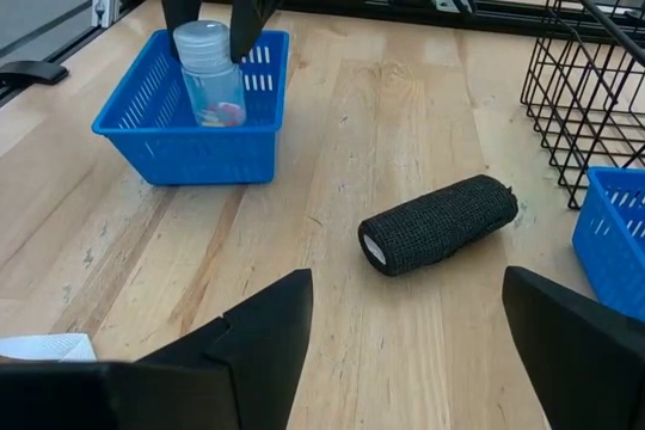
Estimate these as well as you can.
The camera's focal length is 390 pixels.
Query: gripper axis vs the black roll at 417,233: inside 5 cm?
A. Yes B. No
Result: A
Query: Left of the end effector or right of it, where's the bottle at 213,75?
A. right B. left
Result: B
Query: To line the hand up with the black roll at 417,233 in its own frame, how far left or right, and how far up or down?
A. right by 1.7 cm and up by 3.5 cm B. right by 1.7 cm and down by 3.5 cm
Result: B
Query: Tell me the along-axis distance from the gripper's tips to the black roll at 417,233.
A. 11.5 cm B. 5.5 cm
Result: A
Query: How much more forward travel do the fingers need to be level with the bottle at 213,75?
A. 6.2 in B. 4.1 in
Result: A
